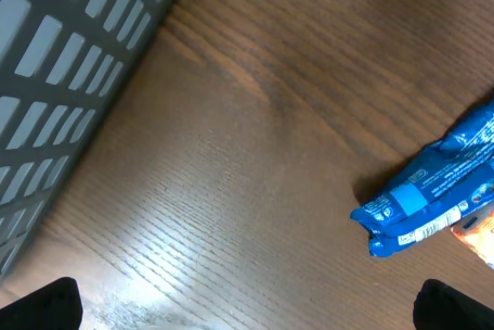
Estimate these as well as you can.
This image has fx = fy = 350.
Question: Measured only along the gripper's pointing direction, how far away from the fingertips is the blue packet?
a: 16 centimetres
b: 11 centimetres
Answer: a: 16 centimetres

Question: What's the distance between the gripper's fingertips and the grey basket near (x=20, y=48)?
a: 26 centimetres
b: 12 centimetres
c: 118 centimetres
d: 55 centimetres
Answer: b: 12 centimetres

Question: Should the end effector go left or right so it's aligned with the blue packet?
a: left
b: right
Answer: b: right

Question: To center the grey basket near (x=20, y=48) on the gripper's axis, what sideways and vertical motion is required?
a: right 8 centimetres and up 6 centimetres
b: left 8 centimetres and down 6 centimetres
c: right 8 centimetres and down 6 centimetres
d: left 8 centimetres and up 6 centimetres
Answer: d: left 8 centimetres and up 6 centimetres

